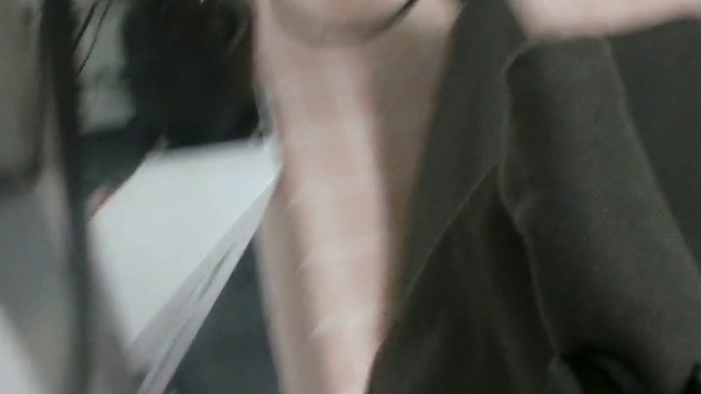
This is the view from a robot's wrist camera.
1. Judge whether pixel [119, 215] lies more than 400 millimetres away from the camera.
Yes
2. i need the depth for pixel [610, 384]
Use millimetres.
99
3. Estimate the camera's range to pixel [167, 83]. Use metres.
0.521
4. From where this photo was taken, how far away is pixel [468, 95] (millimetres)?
545
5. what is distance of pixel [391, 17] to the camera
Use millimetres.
640
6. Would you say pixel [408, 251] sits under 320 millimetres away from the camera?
No
